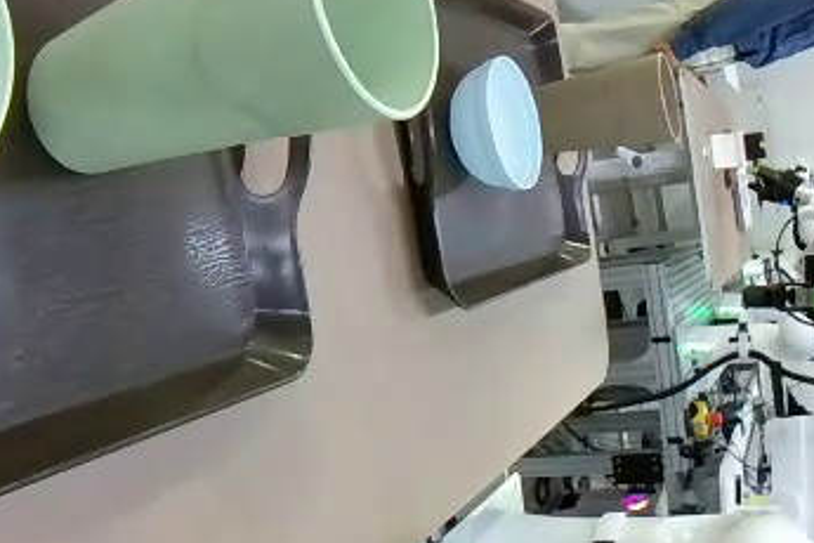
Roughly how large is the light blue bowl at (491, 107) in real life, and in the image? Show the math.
True span ≈ 11.3 cm
Edges: (484, 64), (504, 188)
Span in pixels = √((504 - 484)² + (188 - 64)²) = 126 px
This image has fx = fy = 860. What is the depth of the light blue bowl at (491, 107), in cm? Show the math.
Depth = focal length · true span / span in pixels = 860 · 11.3 / 126 = 77.1 cm
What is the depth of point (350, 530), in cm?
63.4
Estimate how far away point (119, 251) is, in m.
0.418
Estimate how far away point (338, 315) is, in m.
0.643
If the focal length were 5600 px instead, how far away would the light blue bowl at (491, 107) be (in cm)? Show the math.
Depth = focal length · true span / span in pixels = 5600 · 11.3 / 126 = 502.2 cm
